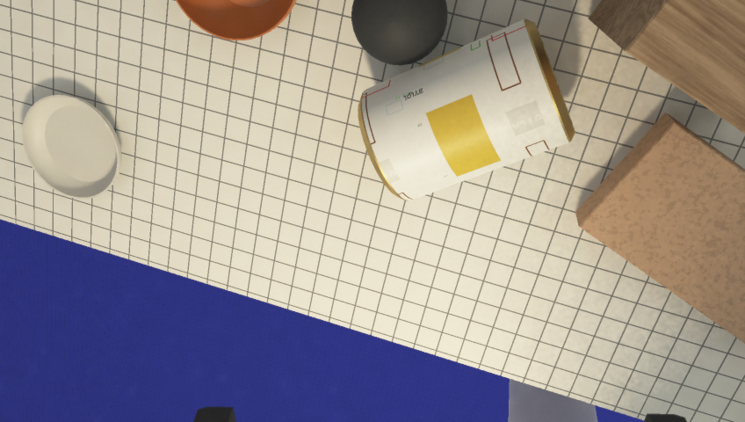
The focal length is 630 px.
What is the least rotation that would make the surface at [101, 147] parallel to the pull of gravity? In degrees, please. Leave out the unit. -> 90
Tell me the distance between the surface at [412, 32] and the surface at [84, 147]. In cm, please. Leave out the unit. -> 28
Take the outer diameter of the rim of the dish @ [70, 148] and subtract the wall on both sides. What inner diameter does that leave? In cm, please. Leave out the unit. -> 8
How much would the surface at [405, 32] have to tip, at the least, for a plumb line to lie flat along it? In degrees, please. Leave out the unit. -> 68
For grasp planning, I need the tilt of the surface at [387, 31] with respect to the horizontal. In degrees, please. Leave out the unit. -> 11
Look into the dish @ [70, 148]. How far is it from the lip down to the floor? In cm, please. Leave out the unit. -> 1
